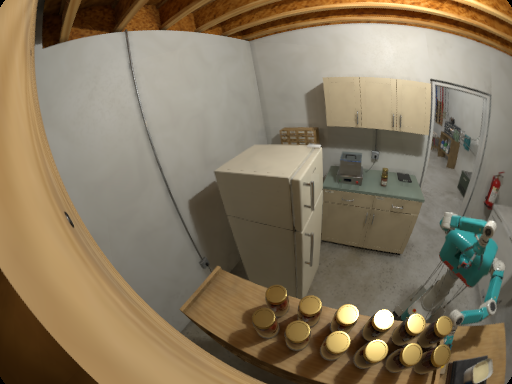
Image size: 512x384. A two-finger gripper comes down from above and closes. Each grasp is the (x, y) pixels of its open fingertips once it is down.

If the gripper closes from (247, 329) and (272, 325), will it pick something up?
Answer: No

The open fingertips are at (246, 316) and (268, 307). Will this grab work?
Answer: No

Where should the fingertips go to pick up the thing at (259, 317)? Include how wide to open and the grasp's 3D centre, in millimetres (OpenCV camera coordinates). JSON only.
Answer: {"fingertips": [[251, 325], [278, 316]], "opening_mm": 90, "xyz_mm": [28, 410, 506]}

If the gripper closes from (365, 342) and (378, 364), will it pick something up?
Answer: Yes

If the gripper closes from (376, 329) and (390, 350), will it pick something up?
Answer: No

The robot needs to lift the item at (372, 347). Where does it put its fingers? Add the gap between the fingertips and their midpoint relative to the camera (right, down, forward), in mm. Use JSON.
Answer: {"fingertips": [[365, 342], [378, 364]], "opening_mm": 90, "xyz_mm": [328, 454, 325]}

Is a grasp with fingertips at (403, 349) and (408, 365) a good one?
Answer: No

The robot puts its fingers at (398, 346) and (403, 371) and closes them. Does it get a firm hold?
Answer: Yes

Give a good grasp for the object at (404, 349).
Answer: [[402, 344], [410, 369]]

